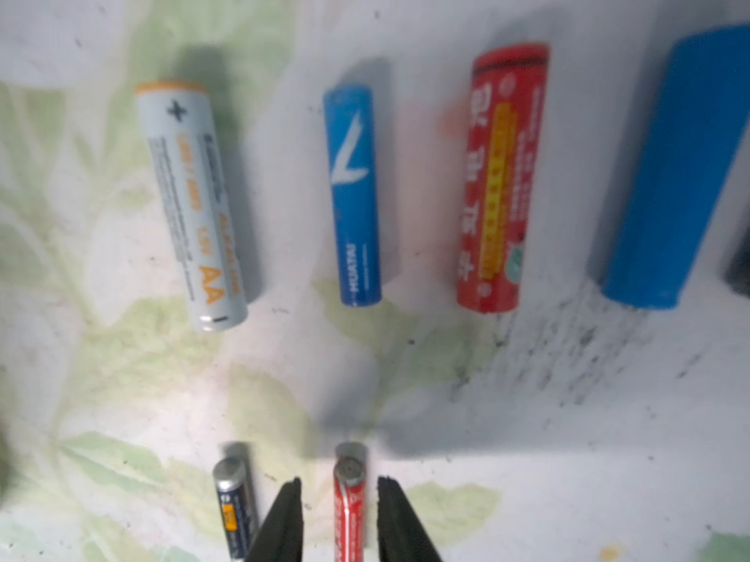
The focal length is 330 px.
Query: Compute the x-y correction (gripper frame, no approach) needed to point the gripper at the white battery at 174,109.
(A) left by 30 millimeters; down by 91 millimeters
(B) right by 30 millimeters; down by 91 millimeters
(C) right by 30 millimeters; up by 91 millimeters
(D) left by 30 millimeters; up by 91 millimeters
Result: D
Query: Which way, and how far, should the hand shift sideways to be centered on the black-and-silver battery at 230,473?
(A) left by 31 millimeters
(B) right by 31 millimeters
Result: A
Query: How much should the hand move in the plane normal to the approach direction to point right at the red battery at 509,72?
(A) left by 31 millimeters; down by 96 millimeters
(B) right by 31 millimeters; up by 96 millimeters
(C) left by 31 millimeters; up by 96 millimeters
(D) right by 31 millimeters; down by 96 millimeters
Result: B
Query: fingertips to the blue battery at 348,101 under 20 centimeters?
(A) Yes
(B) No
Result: A
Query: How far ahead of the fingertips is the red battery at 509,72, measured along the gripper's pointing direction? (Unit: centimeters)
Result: 0.8 centimeters
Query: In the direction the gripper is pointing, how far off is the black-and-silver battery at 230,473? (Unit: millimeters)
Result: 6 millimeters
